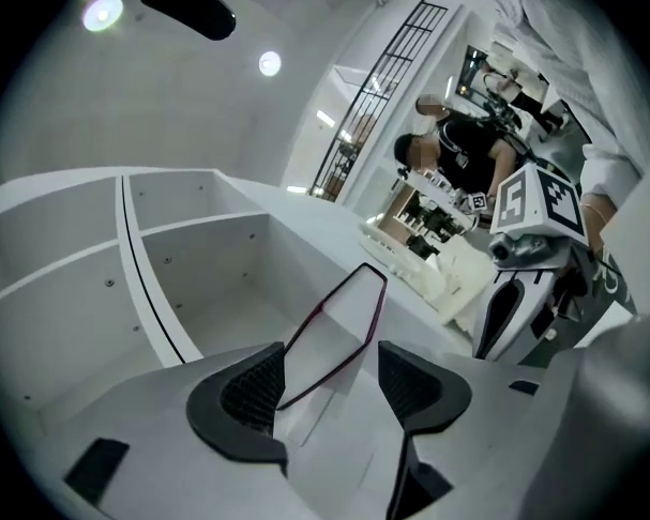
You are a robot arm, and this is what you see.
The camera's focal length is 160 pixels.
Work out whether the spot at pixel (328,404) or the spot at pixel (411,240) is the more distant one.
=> The spot at pixel (411,240)
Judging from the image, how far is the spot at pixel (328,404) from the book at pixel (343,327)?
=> 0.08 m
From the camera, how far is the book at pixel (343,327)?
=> 0.11 m
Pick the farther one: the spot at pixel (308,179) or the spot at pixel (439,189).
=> The spot at pixel (308,179)
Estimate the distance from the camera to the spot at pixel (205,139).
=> 2.44 m
